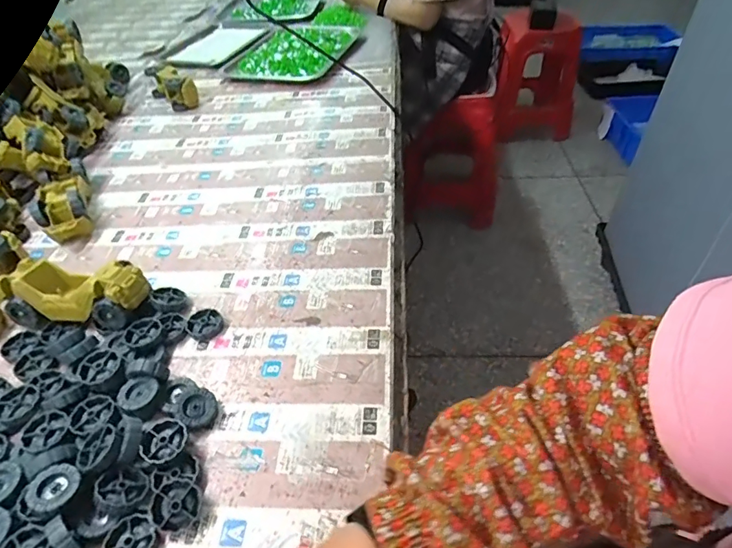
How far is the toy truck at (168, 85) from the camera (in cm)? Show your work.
Edges: (144, 70), (199, 104)
Physical span ≈ 13.2 cm
Span in the image = √((199 - 144)² + (104 - 70)²) = 65 px
Focal length ≈ 450 px
Depth = focal length · physical span / span in the image = 450 · 13.2 / 65 = 91.4 cm
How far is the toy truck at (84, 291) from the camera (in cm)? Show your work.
Edges: (0, 289), (152, 289)
Physical span ≈ 17.4 cm
Span in the image = 152 - 0 = 152 px
Depth = focal length · physical span / span in the image = 450 · 17.4 / 152 = 51.5 cm
